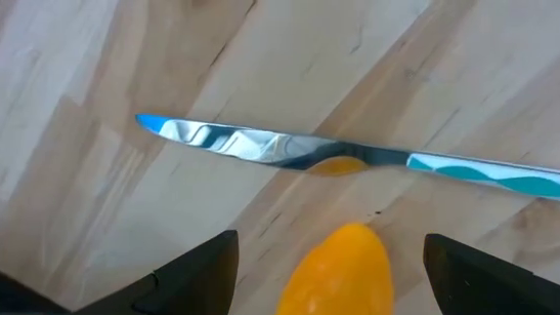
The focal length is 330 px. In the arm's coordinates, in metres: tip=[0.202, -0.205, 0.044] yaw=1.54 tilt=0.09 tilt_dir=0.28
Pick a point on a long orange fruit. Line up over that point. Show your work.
Long orange fruit: pixel (332, 296)
Where the gripper would land: (321, 188)
Error right in the picture ≈ 0.002 m
Error up in the picture ≈ -0.026 m
Picture right, in the arm's axes = (cos(yaw), sin(yaw)) = (cos(1.54), sin(1.54)) = (0.031, 1.000)
Picture up, in the arm's axes = (-sin(yaw), cos(yaw)) = (-1.000, 0.031)
Move = error right × picture right + error up × picture up = 0.002 × (0.031, 1.000) + (-0.026) × (-1.000, 0.031) = (0.026, 0.001) m
Goal = tip + move = (0.202, -0.205) + (0.026, 0.001) = (0.228, -0.204) m
Distance to move = √(0.026² + 0.001²) = 0.026 m
Lined up before the move (within 0.02 m)? 0.026 ≥ 0.02, so no
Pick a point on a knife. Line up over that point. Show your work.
Knife: pixel (381, 158)
Where the gripper would land: (321, 188)
Error right in the picture ≈ 0.025 m
Error up in the picture ≈ 0.016 m
Picture right, in the arm's axes = (cos(yaw), sin(yaw)) = (cos(1.54), sin(1.54)) = (0.031, 1.000)
Picture up, in the arm's axes = (-sin(yaw), cos(yaw)) = (-1.000, 0.031)
Move = error right × picture right + error up × picture up = 0.025 × (0.031, 1.000) + 0.016 × (-1.000, 0.031) = (-0.015, 0.025) m
Goal = tip + move = (0.202, -0.205) + (-0.015, 0.025) = (0.187, -0.180) m
Distance to move = √((-0.015)² + 0.025²) = 0.029 m
Lined up before the move (within 0.02 m)? 0.029 ≥ 0.02, so no
